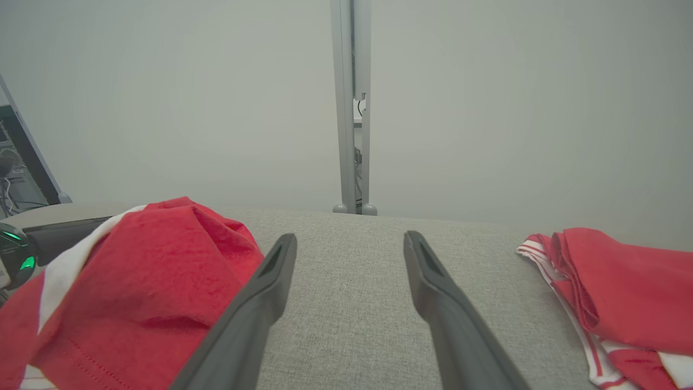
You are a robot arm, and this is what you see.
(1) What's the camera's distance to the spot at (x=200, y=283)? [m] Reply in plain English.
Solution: Close to 0.157 m.
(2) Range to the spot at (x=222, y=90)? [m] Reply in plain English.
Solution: It's 0.603 m away.
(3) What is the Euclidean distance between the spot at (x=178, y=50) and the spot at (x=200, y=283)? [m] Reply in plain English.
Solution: Somewhere around 0.650 m.
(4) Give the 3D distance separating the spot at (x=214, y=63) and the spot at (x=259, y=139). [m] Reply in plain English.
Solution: About 0.182 m.
